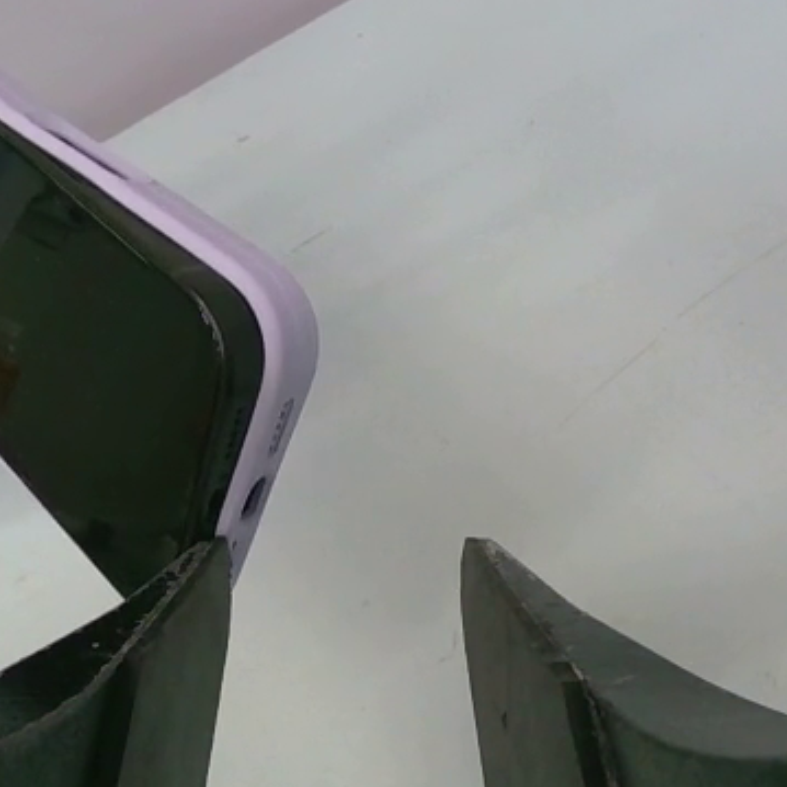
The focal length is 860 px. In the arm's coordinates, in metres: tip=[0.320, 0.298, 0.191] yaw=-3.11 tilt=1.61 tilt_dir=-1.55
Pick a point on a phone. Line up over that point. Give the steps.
Phone: at (126, 349)
Where the gripper would land: (340, 555)
Offset right in the picture ≈ -0.020 m
Offset up in the picture ≈ 0.012 m
Picture right, in the arm's axes = (cos(yaw), sin(yaw)) = (cos(-3.11), sin(-3.11)) = (-1.000, -0.032)
Picture up, in the arm's axes = (-sin(yaw), cos(yaw)) = (0.032, -1.000)
Move = offset right × picture right + offset up × picture up = -0.020 × (-1.000, -0.032) + 0.012 × (0.032, -1.000) = (0.020, -0.011) m
Goal = tip + move = (0.320, 0.298) + (0.020, -0.011) = (0.340, 0.287) m
Distance to move = √(0.020² + (-0.011)²) = 0.023 m
Lined up before the move (within 0.02 m)? 0.023 ≥ 0.02, so no
